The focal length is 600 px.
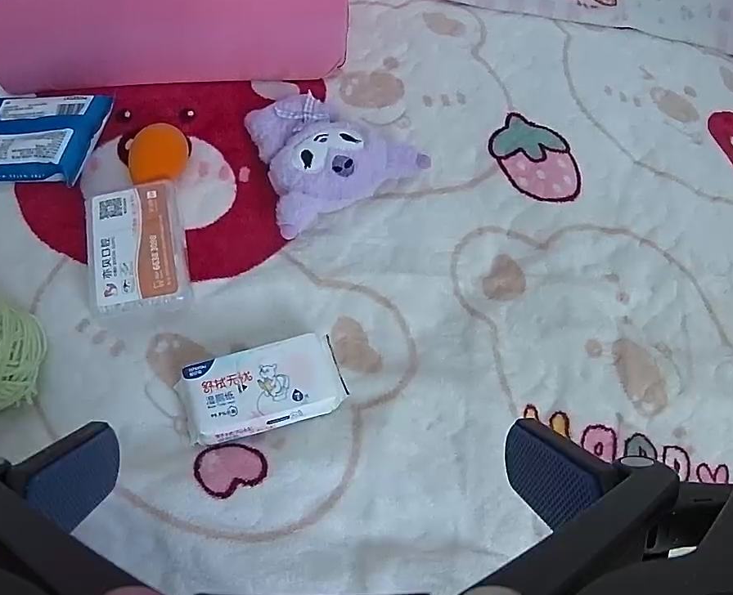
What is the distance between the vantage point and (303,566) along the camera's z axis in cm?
28.7

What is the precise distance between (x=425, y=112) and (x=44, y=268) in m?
0.29

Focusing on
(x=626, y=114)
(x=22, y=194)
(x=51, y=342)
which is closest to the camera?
(x=51, y=342)

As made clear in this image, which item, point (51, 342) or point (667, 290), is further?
point (667, 290)

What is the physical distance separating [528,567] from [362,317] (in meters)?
0.30

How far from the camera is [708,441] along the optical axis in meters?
0.34

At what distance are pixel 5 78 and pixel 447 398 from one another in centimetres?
40.5

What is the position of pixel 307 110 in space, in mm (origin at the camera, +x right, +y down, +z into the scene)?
(-38, -123, 389)

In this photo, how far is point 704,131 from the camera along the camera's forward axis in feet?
1.47

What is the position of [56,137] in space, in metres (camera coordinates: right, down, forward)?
(-0.210, -0.110, 0.369)

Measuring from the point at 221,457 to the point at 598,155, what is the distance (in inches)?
13.24

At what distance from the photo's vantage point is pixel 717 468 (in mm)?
330

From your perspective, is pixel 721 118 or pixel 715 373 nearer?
pixel 715 373

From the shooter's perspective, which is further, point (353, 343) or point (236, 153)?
point (236, 153)

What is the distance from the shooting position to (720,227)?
40.7cm

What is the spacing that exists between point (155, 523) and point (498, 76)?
0.40m

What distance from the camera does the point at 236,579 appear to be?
0.28 m

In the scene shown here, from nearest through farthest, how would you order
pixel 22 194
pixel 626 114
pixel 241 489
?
pixel 241 489, pixel 22 194, pixel 626 114

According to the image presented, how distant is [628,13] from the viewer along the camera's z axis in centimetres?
47.6

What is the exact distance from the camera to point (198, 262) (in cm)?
37.0

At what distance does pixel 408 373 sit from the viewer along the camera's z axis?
34.5cm

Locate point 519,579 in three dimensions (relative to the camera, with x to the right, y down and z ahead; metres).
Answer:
(0.018, 0.032, 0.063)

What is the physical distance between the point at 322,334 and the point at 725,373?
0.27 metres
